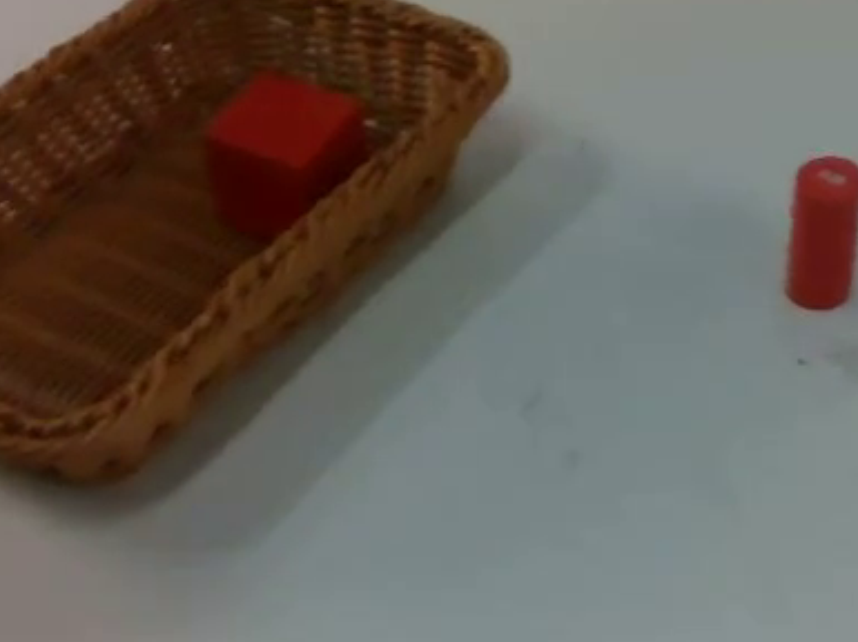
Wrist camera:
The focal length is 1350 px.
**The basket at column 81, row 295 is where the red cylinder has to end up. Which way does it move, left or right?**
Left.

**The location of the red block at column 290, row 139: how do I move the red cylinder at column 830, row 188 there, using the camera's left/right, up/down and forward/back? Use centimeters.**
22.1 cm to the left, 2.6 cm up, 2.5 cm forward.

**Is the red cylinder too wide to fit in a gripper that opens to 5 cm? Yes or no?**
No.

